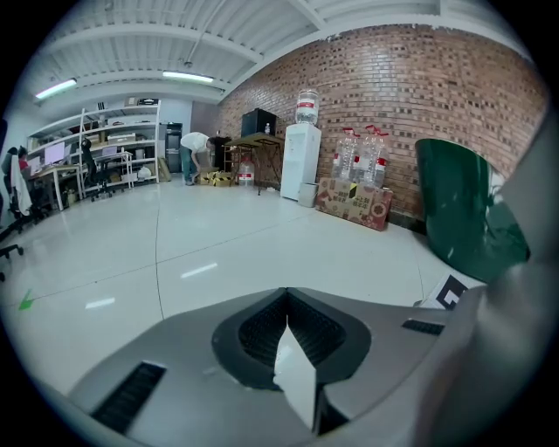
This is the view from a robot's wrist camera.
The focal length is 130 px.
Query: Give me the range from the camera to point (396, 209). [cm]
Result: Roughly 106.4 centimeters.
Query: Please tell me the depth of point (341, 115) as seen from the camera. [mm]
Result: Roughly 1206 millimeters.
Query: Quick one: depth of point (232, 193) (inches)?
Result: Roughly 66.6 inches.
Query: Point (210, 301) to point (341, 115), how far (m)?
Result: Roughly 1.891 meters.
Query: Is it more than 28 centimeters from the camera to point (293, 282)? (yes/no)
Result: Yes.
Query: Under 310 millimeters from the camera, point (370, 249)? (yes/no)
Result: No.
